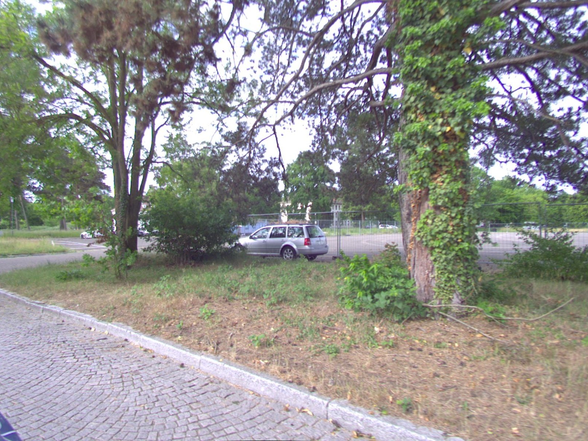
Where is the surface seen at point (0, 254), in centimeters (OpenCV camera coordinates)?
(-1566, 174, 1854)

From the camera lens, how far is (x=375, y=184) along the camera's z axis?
14002 millimetres

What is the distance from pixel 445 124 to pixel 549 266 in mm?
7124

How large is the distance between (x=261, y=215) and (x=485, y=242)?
319 inches

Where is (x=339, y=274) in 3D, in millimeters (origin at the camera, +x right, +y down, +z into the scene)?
(1049, 1217, 8636)

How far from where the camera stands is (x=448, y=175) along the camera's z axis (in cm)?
438

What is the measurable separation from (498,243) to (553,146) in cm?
886

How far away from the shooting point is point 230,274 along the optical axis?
9.08 metres

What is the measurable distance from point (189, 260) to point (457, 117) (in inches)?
376

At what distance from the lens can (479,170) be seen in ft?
14.4

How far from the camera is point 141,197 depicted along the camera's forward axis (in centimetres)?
1038

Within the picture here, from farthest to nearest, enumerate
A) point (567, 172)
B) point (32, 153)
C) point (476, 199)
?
point (567, 172)
point (32, 153)
point (476, 199)

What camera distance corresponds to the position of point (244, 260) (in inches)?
484

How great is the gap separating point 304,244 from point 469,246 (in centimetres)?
911

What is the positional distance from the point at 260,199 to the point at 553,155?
350 inches

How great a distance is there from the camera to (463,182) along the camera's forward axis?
14.2 ft

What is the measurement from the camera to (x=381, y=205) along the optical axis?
14374 millimetres

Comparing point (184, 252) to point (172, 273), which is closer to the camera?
point (172, 273)

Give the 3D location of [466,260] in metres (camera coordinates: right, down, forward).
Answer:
(1.99, 0.45, 4.41)

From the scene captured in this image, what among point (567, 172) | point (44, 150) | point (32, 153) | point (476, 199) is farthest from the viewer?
point (567, 172)

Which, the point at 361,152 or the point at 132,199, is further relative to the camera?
the point at 361,152

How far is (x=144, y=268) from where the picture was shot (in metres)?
10.8

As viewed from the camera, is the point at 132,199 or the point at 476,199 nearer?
the point at 476,199
